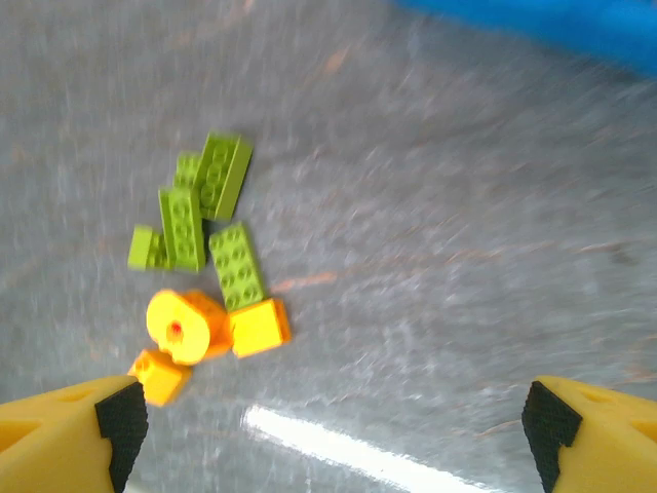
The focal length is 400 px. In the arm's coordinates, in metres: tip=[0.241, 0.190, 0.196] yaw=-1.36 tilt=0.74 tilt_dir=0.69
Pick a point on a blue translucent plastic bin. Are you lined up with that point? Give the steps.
Blue translucent plastic bin: pixel (612, 30)
Spot straight below the gripper: (442, 346)
Gap right in the image ≈ 0.099 m
Gap up in the image ≈ 0.161 m
Image right, in the arm's axes = (cos(yaw), sin(yaw)) = (cos(-1.36), sin(-1.36)) = (0.209, -0.978)
Image up, in the arm's axes = (-sin(yaw), cos(yaw)) = (0.978, 0.209)
Move = gap right × image right + gap up × image up = 0.099 × (0.209, -0.978) + 0.161 × (0.978, 0.209) = (0.178, -0.063) m
Target = tip + move = (0.241, 0.190) + (0.178, -0.063) = (0.419, 0.127) m
Length of the move = √(0.178² + (-0.063)²) = 0.189 m
Lined up (within 0.02 m)? 0.189 ≥ 0.02, so no
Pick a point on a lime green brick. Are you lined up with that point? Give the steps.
Lime green brick: pixel (231, 247)
Spot straight below the gripper: (442, 346)
Gap right in the image ≈ -0.153 m
Gap up in the image ≈ 0.072 m
Image right, in the arm's axes = (cos(yaw), sin(yaw)) = (cos(-1.36), sin(-1.36)) = (0.209, -0.978)
Image up, in the arm's axes = (-sin(yaw), cos(yaw)) = (0.978, 0.209)
Move = gap right × image right + gap up × image up = -0.153 × (0.209, -0.978) + 0.072 × (0.978, 0.209) = (0.038, 0.165) m
Target = tip + move = (0.241, 0.190) + (0.038, 0.165) = (0.279, 0.355) m
Length of the move = √(0.038² + 0.165²) = 0.169 m
Lined up (within 0.02 m)? 0.169 ≥ 0.02, so no
